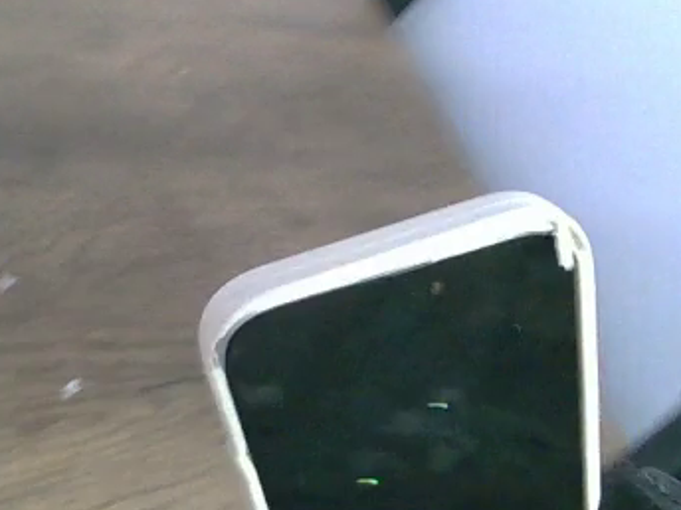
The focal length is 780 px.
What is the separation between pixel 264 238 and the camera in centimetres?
53.4

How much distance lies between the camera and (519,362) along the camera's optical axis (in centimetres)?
15.7

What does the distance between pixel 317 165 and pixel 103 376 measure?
0.900 ft

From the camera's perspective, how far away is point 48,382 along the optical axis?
38.0 centimetres

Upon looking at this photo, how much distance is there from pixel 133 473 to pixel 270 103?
1.087 feet

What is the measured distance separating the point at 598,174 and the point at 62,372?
53.2cm

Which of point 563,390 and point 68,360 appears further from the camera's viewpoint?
point 68,360

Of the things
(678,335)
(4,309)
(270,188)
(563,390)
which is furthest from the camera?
(678,335)

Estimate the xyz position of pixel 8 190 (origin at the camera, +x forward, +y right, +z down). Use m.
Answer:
(0.421, -0.189, -0.037)

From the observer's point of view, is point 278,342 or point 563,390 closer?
point 278,342

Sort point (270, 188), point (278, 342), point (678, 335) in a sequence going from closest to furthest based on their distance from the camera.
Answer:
point (278, 342), point (270, 188), point (678, 335)

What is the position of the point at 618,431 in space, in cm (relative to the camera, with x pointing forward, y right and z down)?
(68.8, 23.0, 14.8)

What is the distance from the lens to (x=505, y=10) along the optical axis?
80.0 cm

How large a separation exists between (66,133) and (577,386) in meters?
0.39

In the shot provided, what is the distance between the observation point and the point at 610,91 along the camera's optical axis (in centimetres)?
73.1

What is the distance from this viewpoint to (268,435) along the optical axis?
0.15 metres

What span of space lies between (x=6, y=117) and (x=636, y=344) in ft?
1.83

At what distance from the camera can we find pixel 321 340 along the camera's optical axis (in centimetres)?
14.2

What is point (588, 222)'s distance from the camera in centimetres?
74.6

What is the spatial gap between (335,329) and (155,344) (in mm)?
312

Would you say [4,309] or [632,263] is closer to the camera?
[4,309]

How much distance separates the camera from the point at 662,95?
70.2 cm

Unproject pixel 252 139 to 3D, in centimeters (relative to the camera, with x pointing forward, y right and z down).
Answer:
(58.2, -6.7, -8.7)
